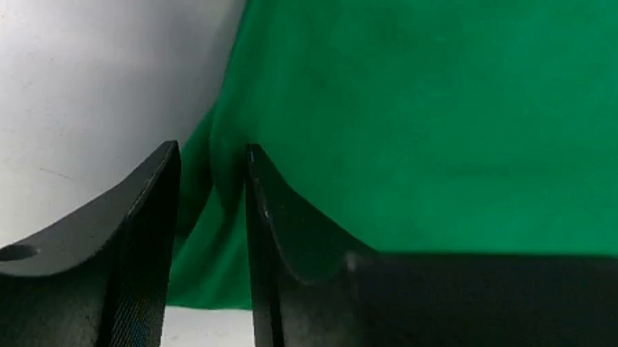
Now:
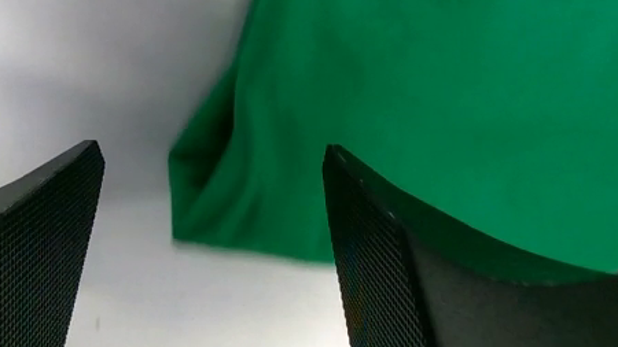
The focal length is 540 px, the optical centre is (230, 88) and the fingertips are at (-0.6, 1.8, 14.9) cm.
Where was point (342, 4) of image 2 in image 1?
[335, 29]
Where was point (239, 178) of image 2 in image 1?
[223, 224]
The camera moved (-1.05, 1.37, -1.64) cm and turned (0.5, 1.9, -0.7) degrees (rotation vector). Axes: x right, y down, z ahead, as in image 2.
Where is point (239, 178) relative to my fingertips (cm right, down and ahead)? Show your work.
Match in image 1: (223, 224)
Lens distortion: small
With the camera's turn undone = (223, 224) rotated by (-0.5, -1.9, 0.7) degrees = (203, 229)
Parallax in y = 229 - 178 = 51 px
Pixels from centre = 229 - 88 = 141 px
Depth = (focal length × move down - pixels from centre × move ahead) / parallax = (540 × 1.37 - 141 × (-1.64)) / 51 = (739.8 - (-231.24)) / 51 = 971.04 / 51 = 19.0 cm
Right of the camera = (x - centre x) × depth / focal length = (239 - 230) × 19.0 / 540 = 0.3 cm
Down from the camera = (y - centre y) × depth / focal length = (178 - 88) × 19.0 / 540 = 3.2 cm
From the fingertips = (right, down, depth) - fingertips = (0.3, 3.2, 19.0) - (-0.6, 1.8, 14.9) = (0.9, 1.4, 4.1) cm
Between the fingers? no
